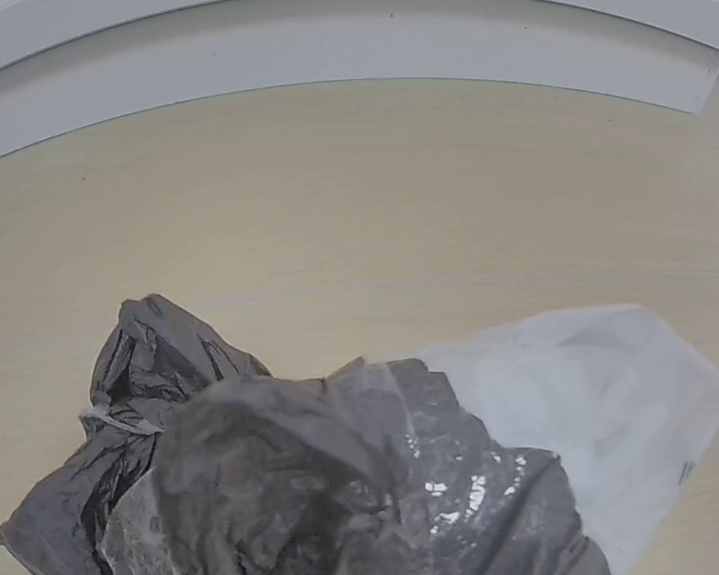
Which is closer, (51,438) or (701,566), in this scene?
(701,566)

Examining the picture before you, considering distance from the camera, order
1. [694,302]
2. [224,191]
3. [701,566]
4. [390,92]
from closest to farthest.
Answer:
[701,566] → [694,302] → [224,191] → [390,92]

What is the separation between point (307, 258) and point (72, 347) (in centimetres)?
12.1

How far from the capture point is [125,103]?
13.88 inches

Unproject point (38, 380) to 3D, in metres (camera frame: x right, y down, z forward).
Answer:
(-0.148, 0.033, 0.163)

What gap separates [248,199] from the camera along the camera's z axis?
248 mm

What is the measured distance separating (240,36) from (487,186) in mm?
236

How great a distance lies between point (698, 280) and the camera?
212 mm

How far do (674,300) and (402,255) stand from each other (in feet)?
0.480

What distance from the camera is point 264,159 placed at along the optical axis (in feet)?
0.924

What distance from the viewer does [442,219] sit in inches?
9.17

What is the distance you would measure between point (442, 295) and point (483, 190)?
95 mm

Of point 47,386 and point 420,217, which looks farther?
point 420,217

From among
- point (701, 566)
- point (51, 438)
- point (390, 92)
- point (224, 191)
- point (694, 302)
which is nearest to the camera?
point (701, 566)

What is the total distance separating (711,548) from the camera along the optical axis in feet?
0.359

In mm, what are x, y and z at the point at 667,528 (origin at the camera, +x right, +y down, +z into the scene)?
(115, 79, 116)

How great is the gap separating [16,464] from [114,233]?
0.469ft

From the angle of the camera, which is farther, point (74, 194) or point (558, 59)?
point (558, 59)

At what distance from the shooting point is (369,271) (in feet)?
0.667

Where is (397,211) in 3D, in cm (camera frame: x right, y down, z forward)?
(2.1, -4.2, 23.8)

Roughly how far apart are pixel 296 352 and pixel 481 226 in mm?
123

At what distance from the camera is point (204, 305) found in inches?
7.48

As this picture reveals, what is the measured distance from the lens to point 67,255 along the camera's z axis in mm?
225
